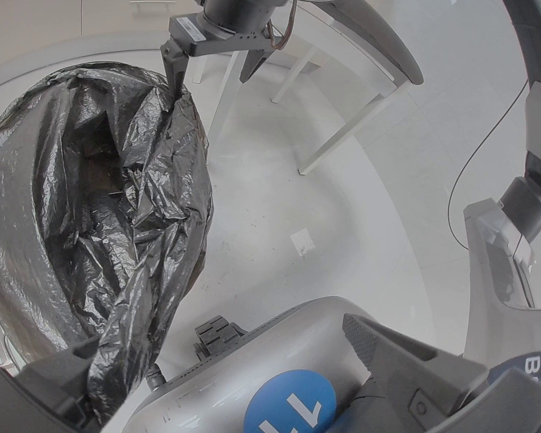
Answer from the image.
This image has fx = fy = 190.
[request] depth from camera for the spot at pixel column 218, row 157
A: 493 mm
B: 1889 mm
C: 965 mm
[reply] A
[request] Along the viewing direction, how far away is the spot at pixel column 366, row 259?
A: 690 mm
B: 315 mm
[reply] A
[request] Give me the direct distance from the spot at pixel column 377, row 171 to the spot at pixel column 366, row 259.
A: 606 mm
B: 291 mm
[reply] A
